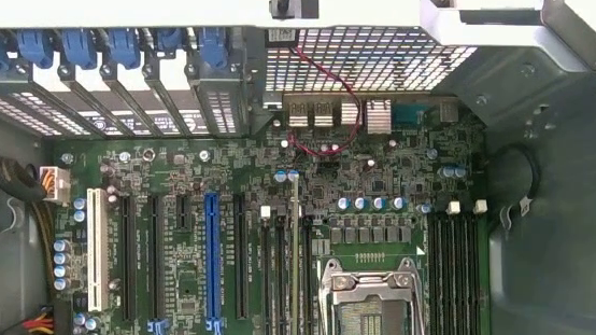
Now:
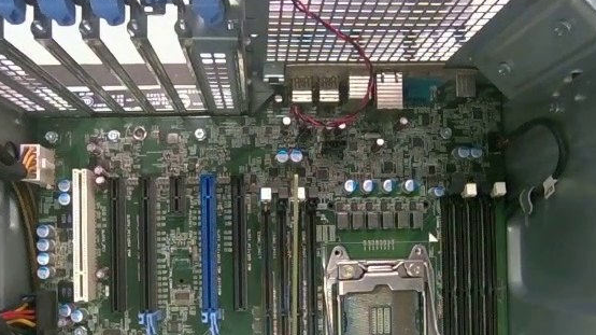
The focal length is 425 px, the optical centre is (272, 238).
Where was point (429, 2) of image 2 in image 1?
[411, 46]
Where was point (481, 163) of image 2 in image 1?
[465, 181]
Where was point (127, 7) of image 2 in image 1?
[142, 52]
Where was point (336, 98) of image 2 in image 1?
[330, 123]
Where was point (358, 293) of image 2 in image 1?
[351, 303]
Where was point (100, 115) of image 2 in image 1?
[112, 138]
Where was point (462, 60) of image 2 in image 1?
[444, 90]
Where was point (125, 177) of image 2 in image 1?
[135, 195]
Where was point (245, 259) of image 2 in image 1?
[246, 271]
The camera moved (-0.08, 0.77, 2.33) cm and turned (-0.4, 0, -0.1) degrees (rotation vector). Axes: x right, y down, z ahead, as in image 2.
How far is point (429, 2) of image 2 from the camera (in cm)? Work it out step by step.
Match in image 1: (411, 46)
Lens distortion: small
Without the rotation = (411, 46) rotated by (0.4, 0, 0.1) degrees = (412, 43)
Disparity in y = 43 - 2 = 41 px
Pixels from centre = 43 - 238 = -195 px
Depth = (focal length · move down - pixels from centre · move ahead) / disparity = (425 · 0.77 - (-195) · 2.33) / 41 = (327.25 - (-454.35)) / 41 = 781.6 / 41 = 19.1 cm
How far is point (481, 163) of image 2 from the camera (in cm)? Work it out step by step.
Match in image 1: (465, 181)
Lens distortion: small
Without the rotation = (465, 181) rotated by (0.4, 0, 0.1) degrees = (465, 178)
Disparity in x = 465 - 481 = -16 px
Pixels from centre = 465 - 272 = 193 px
Depth = (focal length · move right - pixels from centre · move ahead) / disparity = (425 · (-0.08) - 193 · 2.33) / (-16) = (-34 - 449.69) / (-16) = -483.69 / (-16) = 30.2 cm
